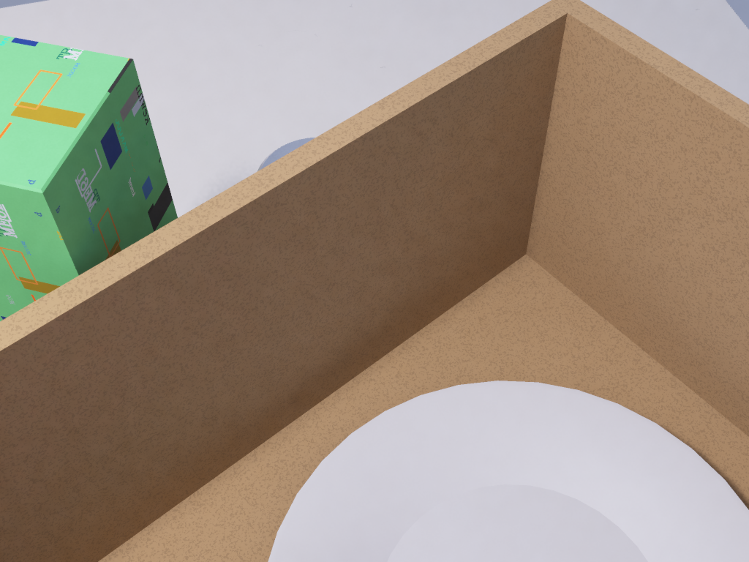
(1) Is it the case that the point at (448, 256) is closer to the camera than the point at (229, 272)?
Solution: No
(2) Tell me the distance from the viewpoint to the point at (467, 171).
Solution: 44cm
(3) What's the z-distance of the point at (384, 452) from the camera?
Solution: 45cm
